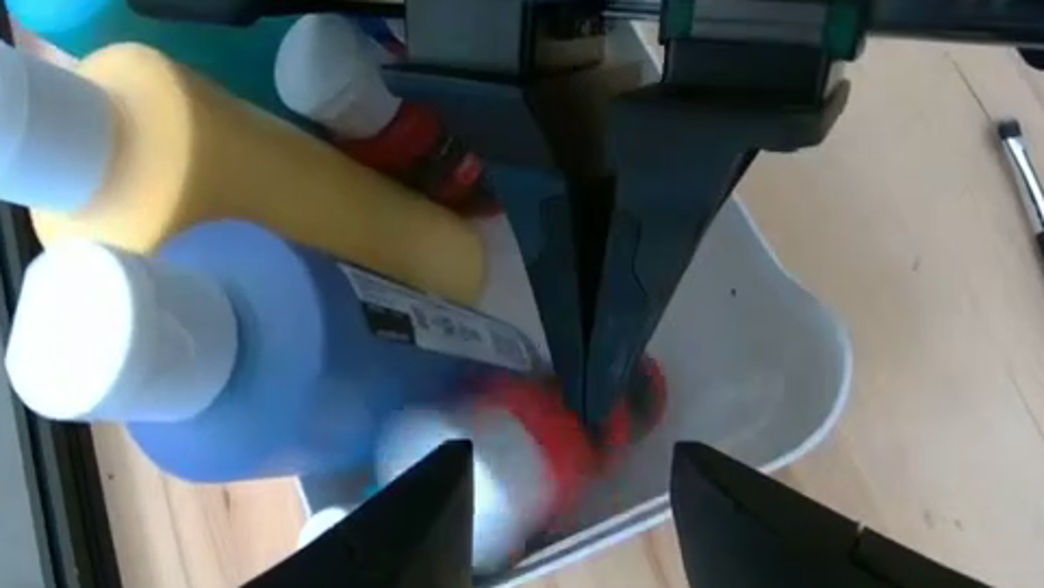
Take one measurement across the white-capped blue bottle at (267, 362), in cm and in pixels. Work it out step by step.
Physical size ≈ 4.5 cm
Edges: (221, 481), (311, 251)
Size in pixels = √((311 - 221)² + (481 - 251)²) = 247 px
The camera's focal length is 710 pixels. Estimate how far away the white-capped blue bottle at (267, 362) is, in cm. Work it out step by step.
Distance from the camera = focal length × physical size / size in pixels = 710 × 4.5 / 247 = 12.9 cm
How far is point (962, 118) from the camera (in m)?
0.219
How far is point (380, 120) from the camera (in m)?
0.184
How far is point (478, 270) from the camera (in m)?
0.242
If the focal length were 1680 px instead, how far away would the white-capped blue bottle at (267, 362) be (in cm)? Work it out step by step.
Distance from the camera = focal length × physical size / size in pixels = 1680 × 4.5 / 247 = 30.6 cm
